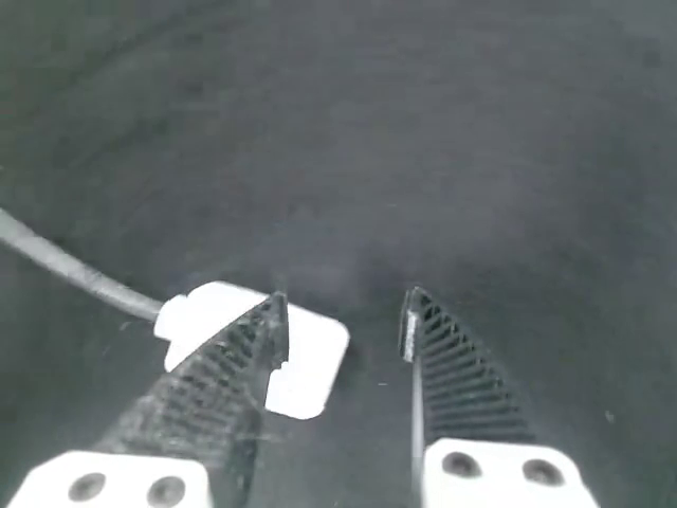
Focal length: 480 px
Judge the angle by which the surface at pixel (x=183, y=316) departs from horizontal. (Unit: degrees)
about 40 deg
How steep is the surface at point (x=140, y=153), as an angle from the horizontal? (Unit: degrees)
about 0 deg
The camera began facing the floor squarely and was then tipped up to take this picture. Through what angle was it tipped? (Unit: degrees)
about 5 deg
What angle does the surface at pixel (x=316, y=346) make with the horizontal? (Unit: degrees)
about 14 deg
